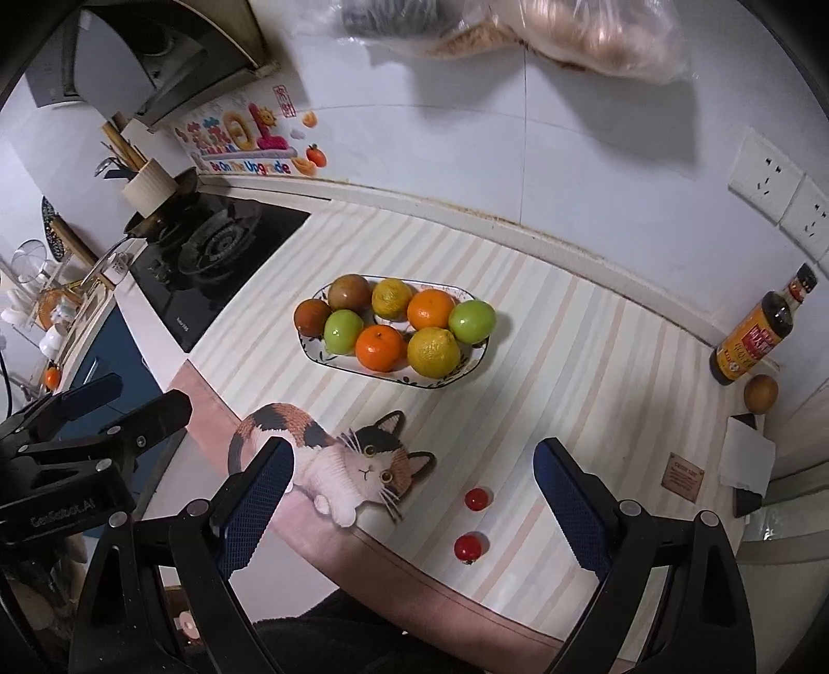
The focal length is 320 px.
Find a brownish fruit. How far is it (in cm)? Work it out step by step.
Location: (312, 314)
Endpoints: (303, 335), (318, 299)
Size in pixels = sqrt((318 - 303)**2 + (335 - 299)**2) = 39 px
Real size ~ 5.3 cm
Depth = focal length * real size / size in pixels = 320 * 5.3 / 39 = 43.5 cm
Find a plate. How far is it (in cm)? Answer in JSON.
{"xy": [312, 345], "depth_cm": 45.3}
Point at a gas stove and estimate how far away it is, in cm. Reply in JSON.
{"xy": [208, 251], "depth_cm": 63.5}
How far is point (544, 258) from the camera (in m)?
0.479
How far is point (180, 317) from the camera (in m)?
0.578
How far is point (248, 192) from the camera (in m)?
0.797
